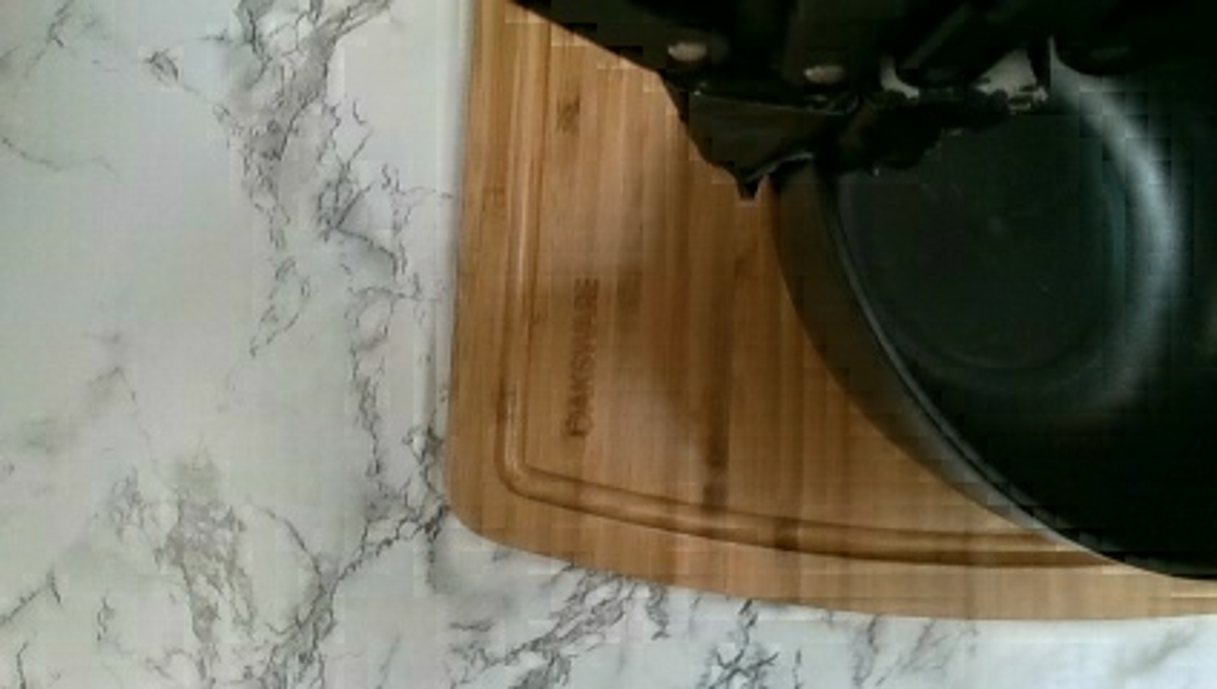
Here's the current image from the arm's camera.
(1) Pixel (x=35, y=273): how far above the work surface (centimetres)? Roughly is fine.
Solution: Around 0 cm
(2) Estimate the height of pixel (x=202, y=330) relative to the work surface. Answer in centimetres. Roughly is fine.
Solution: Around 0 cm
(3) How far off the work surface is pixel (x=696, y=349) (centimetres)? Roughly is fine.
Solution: Around 2 cm
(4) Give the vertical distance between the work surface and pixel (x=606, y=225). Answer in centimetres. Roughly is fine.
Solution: Around 2 cm
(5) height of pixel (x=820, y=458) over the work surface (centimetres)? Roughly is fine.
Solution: Around 2 cm
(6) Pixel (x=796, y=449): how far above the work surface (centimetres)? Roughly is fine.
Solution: Around 2 cm
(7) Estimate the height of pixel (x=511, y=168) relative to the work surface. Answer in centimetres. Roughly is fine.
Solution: Around 2 cm
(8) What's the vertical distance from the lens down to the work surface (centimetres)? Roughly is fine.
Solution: Around 29 cm
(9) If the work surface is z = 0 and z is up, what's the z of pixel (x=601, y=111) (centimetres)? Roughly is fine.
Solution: Around 2 cm
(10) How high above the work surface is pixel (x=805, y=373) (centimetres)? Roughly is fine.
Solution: Around 2 cm
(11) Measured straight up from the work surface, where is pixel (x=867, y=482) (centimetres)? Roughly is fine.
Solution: Around 2 cm
